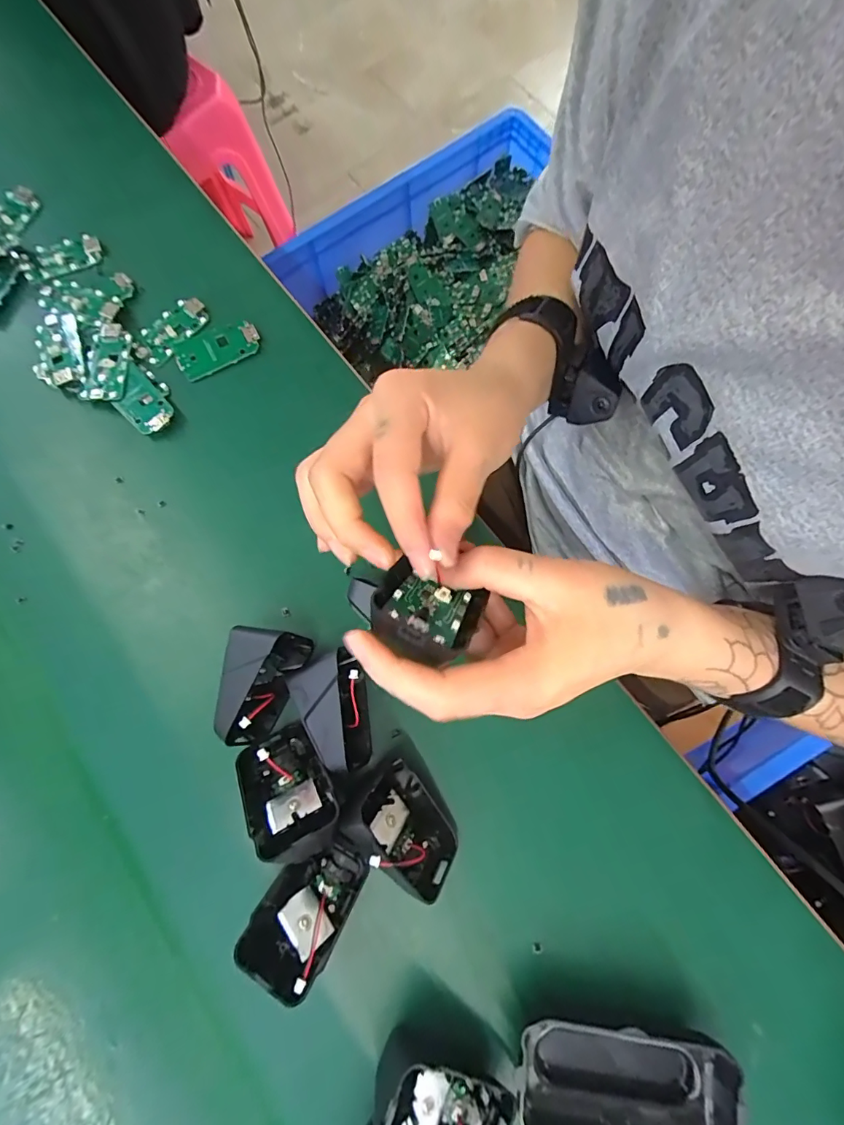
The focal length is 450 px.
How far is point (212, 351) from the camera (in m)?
0.346
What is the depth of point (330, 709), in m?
0.248
